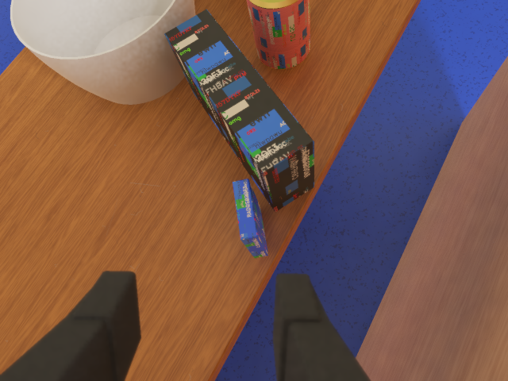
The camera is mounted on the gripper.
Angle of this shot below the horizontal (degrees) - 67 degrees
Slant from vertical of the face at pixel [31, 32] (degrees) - 6 degrees
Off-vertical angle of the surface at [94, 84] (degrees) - 10 degrees
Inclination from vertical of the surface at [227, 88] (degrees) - 90 degrees
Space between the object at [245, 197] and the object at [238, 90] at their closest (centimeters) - 1.1 cm
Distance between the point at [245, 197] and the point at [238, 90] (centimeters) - 10.6 cm
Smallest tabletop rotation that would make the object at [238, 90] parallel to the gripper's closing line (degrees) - 58 degrees
